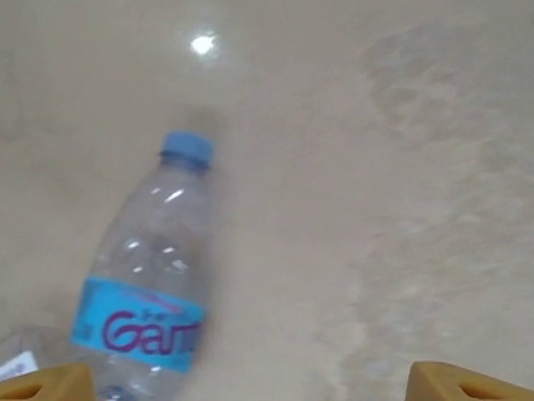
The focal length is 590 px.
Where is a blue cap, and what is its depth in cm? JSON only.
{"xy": [181, 144], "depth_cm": 35.8}
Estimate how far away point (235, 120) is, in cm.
40.0
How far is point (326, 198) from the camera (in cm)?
36.2
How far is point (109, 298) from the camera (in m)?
0.323
